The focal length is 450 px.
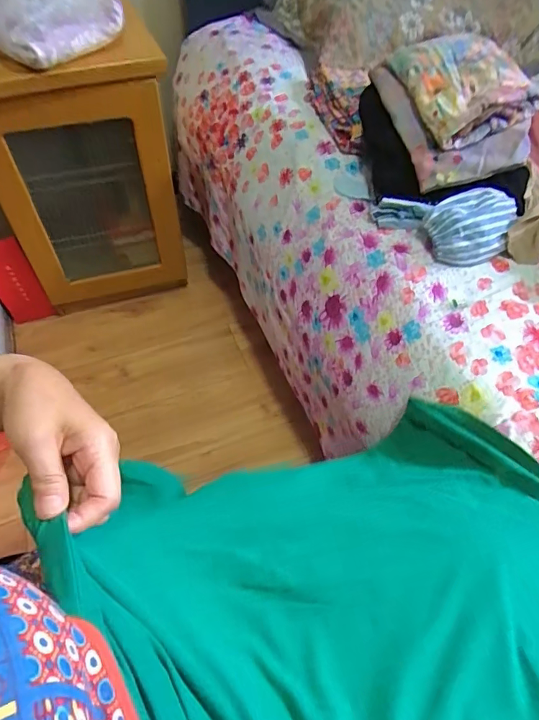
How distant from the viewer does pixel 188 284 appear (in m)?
1.307

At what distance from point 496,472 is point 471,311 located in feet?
0.687

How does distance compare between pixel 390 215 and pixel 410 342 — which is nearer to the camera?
pixel 410 342

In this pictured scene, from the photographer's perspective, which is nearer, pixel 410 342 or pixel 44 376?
pixel 44 376

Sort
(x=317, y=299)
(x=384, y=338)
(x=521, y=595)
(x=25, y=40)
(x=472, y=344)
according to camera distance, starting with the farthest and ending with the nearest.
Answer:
(x=25, y=40) → (x=317, y=299) → (x=384, y=338) → (x=472, y=344) → (x=521, y=595)

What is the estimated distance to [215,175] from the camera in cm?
95.3

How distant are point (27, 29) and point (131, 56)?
218 mm

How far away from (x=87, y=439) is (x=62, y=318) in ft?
3.240

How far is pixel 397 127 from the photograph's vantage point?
26.12 inches

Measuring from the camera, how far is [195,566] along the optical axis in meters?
0.364

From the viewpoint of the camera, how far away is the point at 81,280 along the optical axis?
111.3 cm

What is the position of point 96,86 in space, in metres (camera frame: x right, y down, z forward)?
(-0.292, -0.459, 0.775)

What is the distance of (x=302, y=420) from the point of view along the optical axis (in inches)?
39.49

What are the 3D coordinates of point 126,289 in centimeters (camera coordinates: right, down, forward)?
(-37.3, -18.3, 118.8)

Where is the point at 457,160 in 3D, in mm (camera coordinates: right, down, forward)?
(254, -269, 624)

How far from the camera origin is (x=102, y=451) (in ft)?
0.981

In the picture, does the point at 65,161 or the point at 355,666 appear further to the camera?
the point at 65,161

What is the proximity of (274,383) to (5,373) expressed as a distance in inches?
29.64

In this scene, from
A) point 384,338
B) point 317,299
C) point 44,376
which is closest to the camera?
point 44,376

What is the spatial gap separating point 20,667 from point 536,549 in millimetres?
421

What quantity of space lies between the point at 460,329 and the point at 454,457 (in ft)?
0.535

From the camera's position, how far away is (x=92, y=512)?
28.8 centimetres

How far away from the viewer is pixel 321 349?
0.709 m
